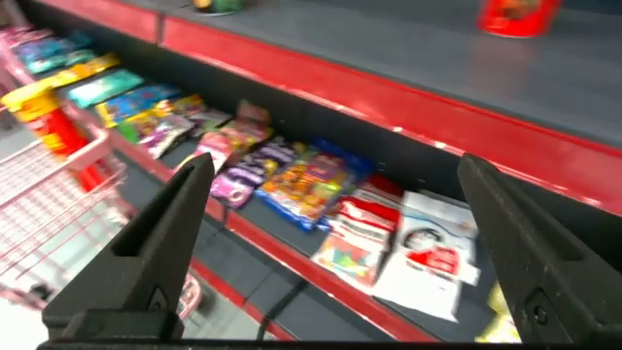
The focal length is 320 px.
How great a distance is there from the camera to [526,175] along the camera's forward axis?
24.8 centimetres

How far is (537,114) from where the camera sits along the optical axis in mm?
242

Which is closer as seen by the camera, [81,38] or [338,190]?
[338,190]

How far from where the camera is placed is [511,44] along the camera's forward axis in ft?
1.16

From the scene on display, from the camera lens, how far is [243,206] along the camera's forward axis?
2.410ft

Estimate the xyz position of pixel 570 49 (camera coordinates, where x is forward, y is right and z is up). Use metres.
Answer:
(0.336, 0.271, 0.133)

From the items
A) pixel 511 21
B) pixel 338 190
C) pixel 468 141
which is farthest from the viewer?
pixel 338 190

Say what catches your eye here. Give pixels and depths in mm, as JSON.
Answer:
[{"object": "can", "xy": [53, 122], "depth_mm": 550}]

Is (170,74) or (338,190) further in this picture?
(170,74)

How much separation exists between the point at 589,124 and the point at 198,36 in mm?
413

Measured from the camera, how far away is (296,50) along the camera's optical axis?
1.106 ft

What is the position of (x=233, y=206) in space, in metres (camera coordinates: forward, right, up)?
(0.731, -0.177, -0.070)

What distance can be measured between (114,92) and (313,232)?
895mm

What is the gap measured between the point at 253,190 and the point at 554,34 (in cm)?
60.3

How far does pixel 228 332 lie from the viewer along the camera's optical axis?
3.405ft

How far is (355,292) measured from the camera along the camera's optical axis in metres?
0.59

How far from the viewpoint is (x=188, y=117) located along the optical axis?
98.0 cm

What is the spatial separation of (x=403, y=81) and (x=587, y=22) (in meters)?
0.29
